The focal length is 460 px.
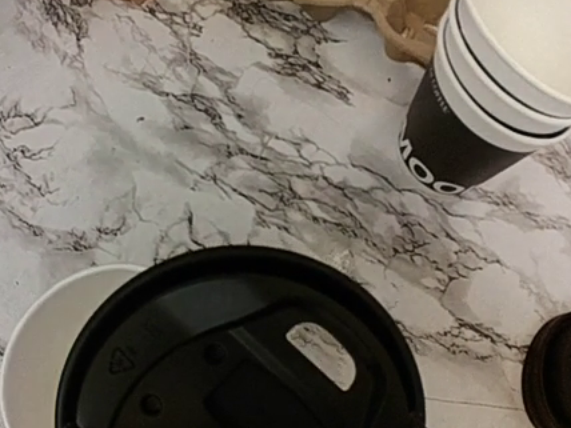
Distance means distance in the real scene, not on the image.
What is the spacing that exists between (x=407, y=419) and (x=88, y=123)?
275mm

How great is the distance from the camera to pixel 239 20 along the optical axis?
329 millimetres

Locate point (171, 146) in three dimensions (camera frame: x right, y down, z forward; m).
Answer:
(-0.073, -0.044, 0.289)

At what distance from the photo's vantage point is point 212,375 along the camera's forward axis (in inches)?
3.48

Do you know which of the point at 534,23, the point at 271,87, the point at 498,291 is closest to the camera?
the point at 534,23

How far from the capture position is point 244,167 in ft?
0.950

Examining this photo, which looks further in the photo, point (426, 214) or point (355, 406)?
point (426, 214)

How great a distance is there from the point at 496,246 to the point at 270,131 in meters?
0.172

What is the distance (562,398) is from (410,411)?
21.5cm

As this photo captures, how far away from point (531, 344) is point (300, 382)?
0.251 m

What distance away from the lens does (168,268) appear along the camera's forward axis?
0.101m

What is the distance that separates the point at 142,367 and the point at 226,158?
8.40 inches

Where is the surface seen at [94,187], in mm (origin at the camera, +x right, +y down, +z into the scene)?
(-121, -17, 274)

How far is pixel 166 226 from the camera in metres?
0.271

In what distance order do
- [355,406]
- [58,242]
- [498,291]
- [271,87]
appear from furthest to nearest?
1. [271,87]
2. [498,291]
3. [58,242]
4. [355,406]

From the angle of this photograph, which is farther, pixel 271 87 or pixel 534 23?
pixel 271 87

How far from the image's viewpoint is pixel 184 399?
0.086 meters

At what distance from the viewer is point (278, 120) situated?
11.93 inches

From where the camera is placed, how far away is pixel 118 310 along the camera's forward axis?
96 mm

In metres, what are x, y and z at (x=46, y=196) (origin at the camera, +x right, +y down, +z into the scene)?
(-0.153, -0.012, 0.268)

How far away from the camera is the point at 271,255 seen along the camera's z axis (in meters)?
0.107

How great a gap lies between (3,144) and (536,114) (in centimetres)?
32.0

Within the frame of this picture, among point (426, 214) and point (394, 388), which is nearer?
point (394, 388)
